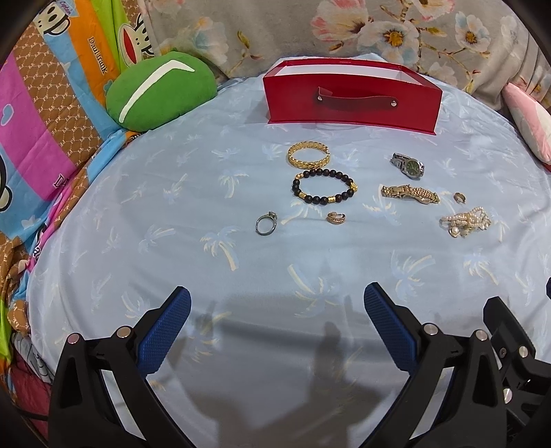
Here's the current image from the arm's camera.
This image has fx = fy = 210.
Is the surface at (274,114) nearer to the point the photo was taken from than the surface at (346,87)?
No.
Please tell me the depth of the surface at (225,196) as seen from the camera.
0.246 m.
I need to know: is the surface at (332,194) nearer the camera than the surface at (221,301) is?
No.
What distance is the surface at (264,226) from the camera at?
0.207 m.
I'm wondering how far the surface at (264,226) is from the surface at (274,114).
0.249 m.
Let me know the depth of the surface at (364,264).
0.165 m.
